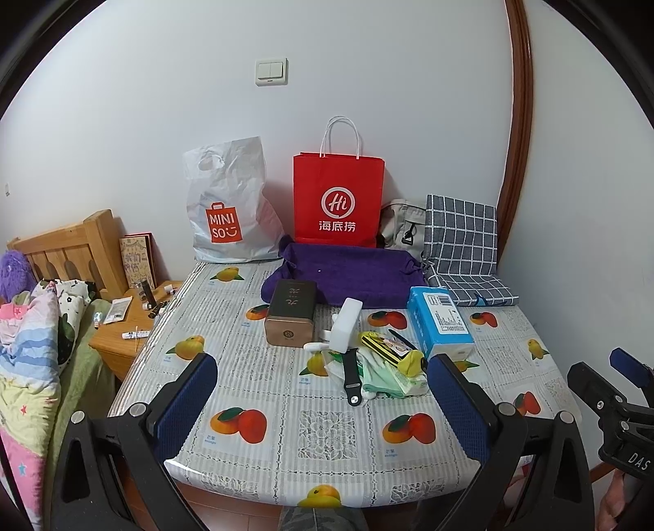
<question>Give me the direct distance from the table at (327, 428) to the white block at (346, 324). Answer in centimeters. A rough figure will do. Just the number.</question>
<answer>16</answer>
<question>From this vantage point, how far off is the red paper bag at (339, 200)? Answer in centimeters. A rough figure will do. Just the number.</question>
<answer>61</answer>
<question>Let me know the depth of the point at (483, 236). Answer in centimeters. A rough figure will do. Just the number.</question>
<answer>62</answer>
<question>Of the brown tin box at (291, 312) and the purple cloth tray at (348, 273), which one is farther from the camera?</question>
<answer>purple cloth tray</answer>
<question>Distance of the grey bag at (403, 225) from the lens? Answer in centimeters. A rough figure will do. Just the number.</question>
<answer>66</answer>
